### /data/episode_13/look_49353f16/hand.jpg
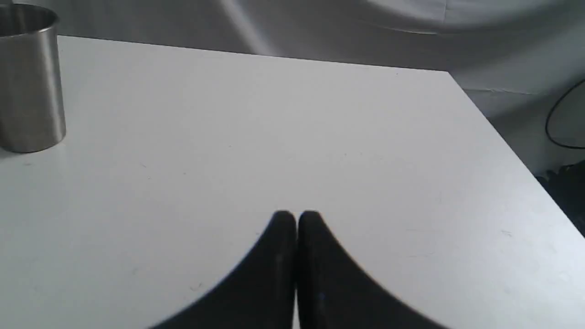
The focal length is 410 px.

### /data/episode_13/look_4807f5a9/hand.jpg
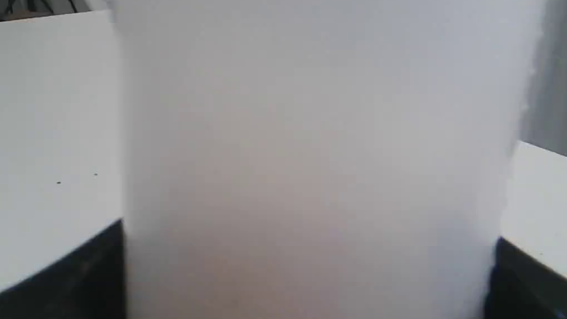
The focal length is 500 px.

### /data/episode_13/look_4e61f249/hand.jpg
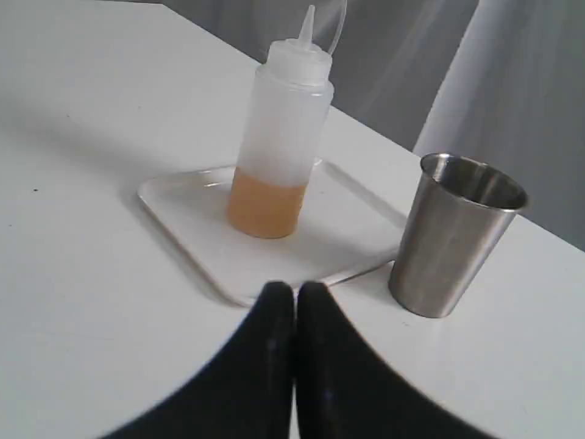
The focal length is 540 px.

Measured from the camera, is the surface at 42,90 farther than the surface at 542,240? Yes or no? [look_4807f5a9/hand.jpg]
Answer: yes
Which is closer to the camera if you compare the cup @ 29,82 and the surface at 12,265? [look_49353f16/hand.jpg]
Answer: The surface at 12,265 is nearer the lens.
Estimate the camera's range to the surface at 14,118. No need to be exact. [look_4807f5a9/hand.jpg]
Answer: Approximately 415 millimeters.
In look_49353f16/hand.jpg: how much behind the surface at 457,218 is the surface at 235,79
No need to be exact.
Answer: Around 179 millimeters, I think.
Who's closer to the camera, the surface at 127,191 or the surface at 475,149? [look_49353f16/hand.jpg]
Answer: The surface at 127,191, by the look of it.
